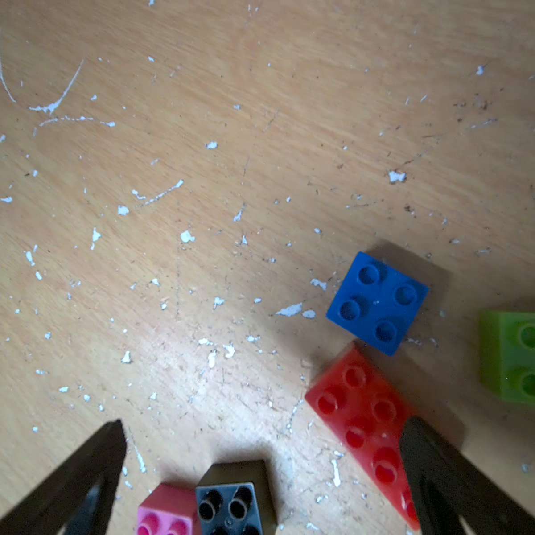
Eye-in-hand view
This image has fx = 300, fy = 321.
If a crop box centered on the blue brick located at (379, 299) were slid until it was centered on the pink brick located at (167, 509), would it slide left or right?
Answer: left
Looking from the bottom of the picture upward, is the pink brick located at (167, 509) seen later than the blue brick located at (379, 299)?
Answer: no
If the blue brick located at (379, 299) were turned to face away from the pink brick located at (167, 509), which way would it face in the image, left or right?
Answer: right
